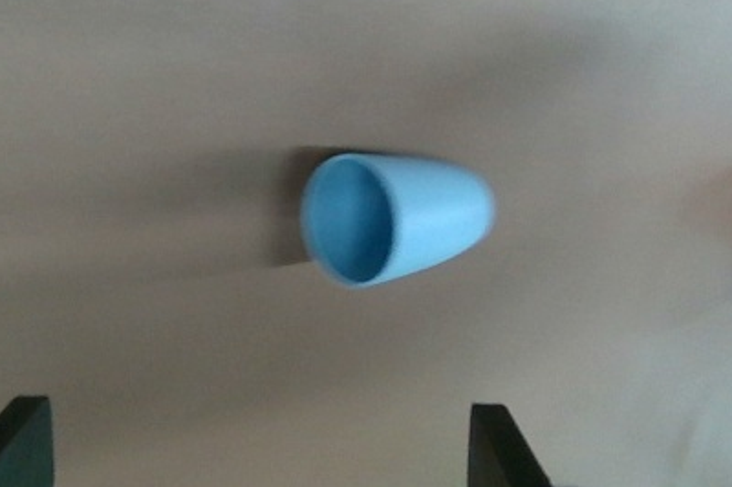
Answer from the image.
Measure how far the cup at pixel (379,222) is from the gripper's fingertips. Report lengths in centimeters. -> 29.3
